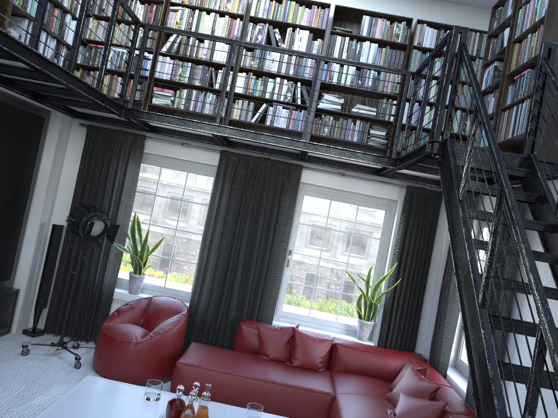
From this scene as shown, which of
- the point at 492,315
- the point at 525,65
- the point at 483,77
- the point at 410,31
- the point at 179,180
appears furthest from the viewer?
the point at 179,180

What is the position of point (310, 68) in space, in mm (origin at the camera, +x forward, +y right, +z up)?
(5183, 343, 1526)

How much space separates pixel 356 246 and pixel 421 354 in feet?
4.36

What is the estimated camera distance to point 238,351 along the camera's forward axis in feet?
16.3

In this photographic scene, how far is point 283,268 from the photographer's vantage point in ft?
17.7

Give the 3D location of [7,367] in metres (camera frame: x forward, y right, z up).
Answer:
(4.38, -2.42, -1.41)

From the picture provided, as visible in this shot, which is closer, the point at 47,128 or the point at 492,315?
the point at 492,315

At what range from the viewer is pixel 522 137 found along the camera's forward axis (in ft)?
11.5

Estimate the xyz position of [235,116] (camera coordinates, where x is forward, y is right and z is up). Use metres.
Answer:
(5.19, -0.47, 1.00)

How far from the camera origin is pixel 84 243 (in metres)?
5.38

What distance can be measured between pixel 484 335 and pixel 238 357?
9.81 ft

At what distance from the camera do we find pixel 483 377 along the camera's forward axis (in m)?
2.11

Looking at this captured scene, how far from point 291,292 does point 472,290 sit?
10.9ft

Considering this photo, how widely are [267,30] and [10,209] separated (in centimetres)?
325

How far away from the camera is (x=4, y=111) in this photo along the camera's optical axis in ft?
14.6

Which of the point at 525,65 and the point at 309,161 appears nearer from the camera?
the point at 525,65

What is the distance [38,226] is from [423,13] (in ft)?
16.1

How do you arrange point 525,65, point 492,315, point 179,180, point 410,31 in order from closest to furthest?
point 492,315 < point 525,65 < point 410,31 < point 179,180

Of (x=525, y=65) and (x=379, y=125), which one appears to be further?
(x=379, y=125)

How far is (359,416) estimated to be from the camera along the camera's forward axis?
3.86 metres

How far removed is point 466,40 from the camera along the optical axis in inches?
132

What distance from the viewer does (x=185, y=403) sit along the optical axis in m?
3.50

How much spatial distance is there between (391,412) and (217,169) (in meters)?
2.99
